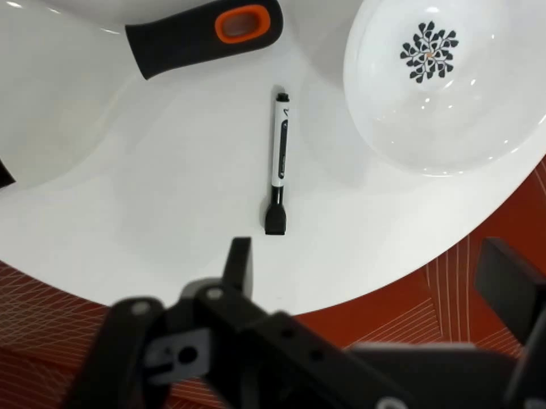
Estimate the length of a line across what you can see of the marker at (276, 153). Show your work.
Actual span ≈ 12.2 cm
Opposite edges: (274, 235), (279, 93)
Apparent span = √((279 − 274)² + (235 − 93)²) = 142 px
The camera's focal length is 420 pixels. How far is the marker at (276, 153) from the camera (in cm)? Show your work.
Depth = focal length × actual span ÷ apparent span = 420 × 12.2 ÷ 142 = 36.1 cm
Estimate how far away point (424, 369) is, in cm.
8.9
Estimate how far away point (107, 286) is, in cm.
39.2
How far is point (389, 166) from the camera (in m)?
0.357
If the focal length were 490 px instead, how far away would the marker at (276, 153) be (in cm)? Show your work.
Depth = focal length × actual span ÷ apparent span = 490 × 12.2 ÷ 142 = 42.1 cm
